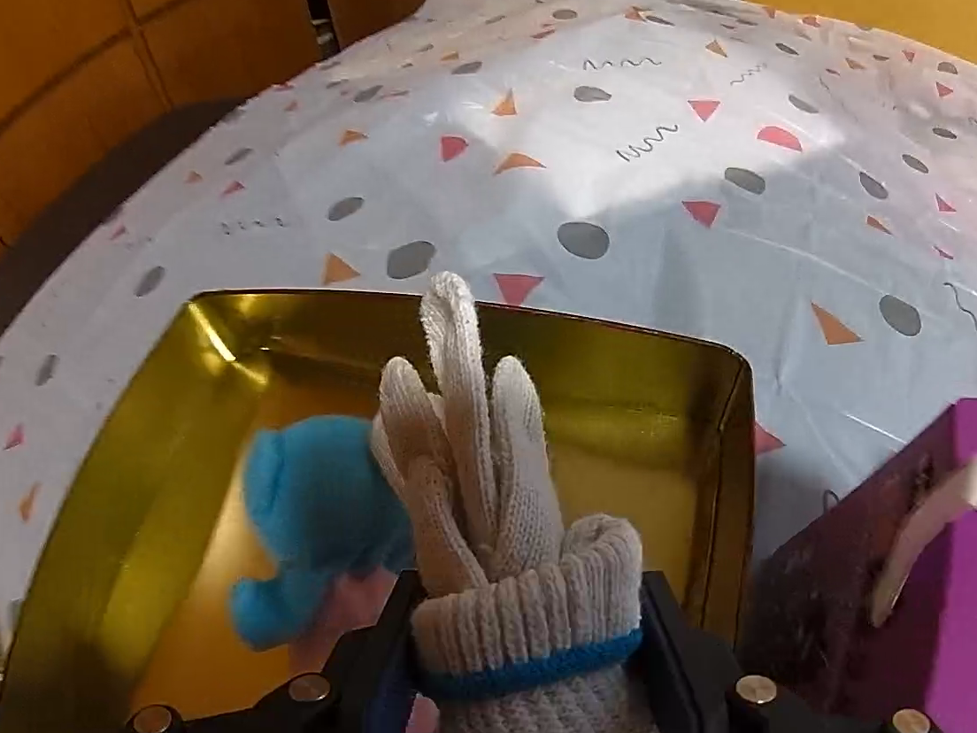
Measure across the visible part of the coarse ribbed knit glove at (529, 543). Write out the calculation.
Actual size: about 4.3 cm
Opposite edges: (418, 564), (631, 525)
Size in the image = sqrt((631 - 418)^2 + (564 - 525)^2) = 217 px
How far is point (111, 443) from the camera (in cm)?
21.0
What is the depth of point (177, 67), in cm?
66.5
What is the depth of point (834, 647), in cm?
11.6
